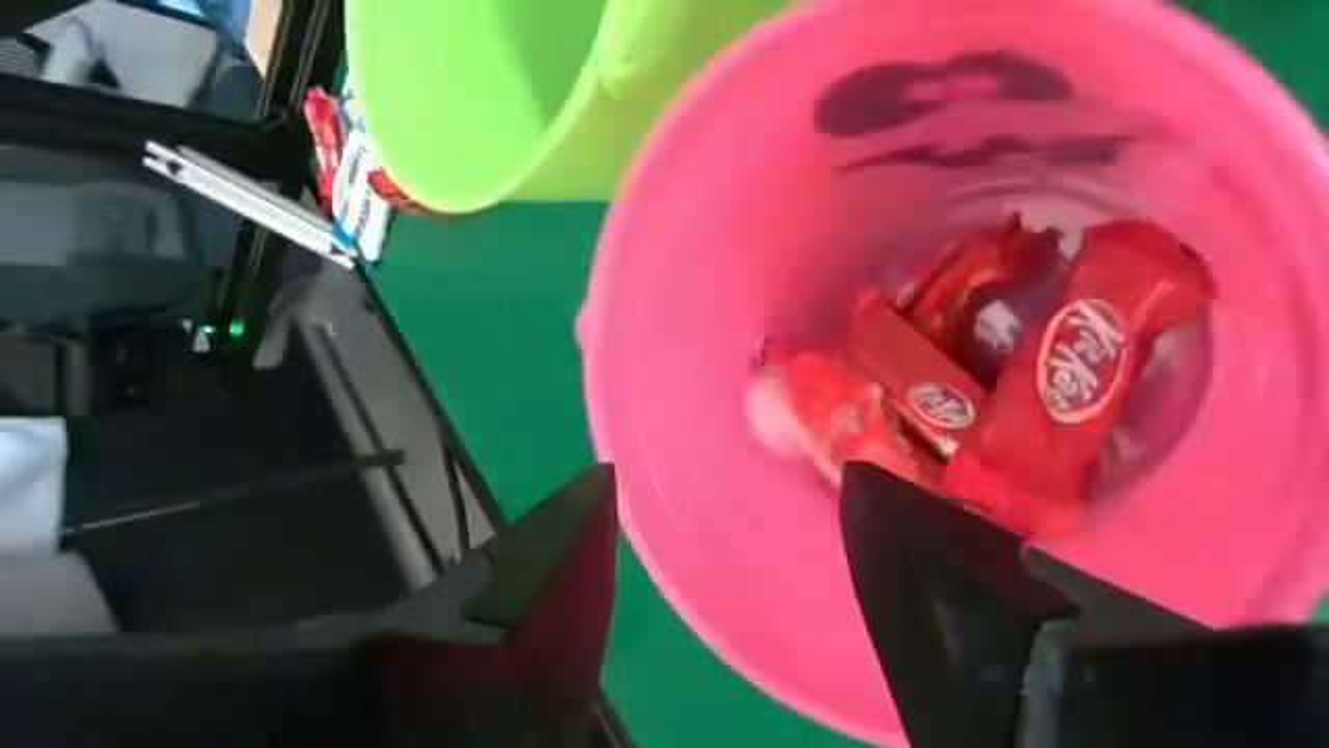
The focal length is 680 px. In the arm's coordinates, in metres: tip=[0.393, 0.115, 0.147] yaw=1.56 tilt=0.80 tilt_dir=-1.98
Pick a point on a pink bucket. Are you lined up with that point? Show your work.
Pink bucket: at (906, 117)
Going straight down, the gripper lands at: (997, 418)
Error right in the picture ~ -0.011 m
Error up in the picture ~ 0.078 m
Picture right, in the arm's axes = (cos(yaw), sin(yaw)) = (cos(1.56), sin(1.56)) = (0.011, 1.000)
Picture up, in the arm's axes = (-sin(yaw), cos(yaw)) = (-1.000, 0.011)
Move = error right * picture right + error up * picture up = -0.011 * (0.011, 1.000) + 0.078 * (-1.000, 0.011) = (-0.078, -0.010) m
New position = tip + move = (0.393, 0.115) + (-0.078, -0.010) = (0.315, 0.105) m
Length of the move = sqrt((-0.078)**2 + (-0.010)**2) = 0.079 m
Lined up (within 0.02 m)? 0.079 >= 0.02, so no
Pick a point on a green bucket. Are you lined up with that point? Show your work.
Green bucket: at (513, 90)
Going straight down, the gripper lands at: (997, 418)
Error right in the picture ~ -0.190 m
Error up in the picture ~ 0.127 m
Picture right, in the arm's axes = (cos(yaw), sin(yaw)) = (cos(1.56), sin(1.56)) = (0.011, 1.000)
Picture up, in the arm's axes = (-sin(yaw), cos(yaw)) = (-1.000, 0.011)
Move = error right * picture right + error up * picture up = -0.190 * (0.011, 1.000) + 0.127 * (-1.000, 0.011) = (-0.129, -0.189) m
New position = tip + move = (0.393, 0.115) + (-0.129, -0.189) = (0.264, -0.074) m
Length of the move = sqrt((-0.129)**2 + (-0.189)**2) = 0.229 m
Lined up (within 0.02 m)? 0.229 >= 0.02, so no
